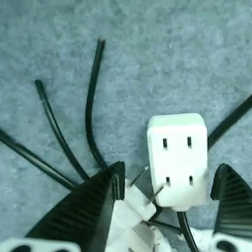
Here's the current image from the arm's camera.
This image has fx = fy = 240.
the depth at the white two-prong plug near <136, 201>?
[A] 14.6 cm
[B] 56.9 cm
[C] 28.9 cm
A
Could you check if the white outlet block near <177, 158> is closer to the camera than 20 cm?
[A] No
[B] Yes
B
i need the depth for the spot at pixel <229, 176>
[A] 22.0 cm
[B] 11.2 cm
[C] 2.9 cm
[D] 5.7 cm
B
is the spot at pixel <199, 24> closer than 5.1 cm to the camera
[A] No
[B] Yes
A
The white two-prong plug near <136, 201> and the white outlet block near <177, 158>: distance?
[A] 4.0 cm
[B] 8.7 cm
A
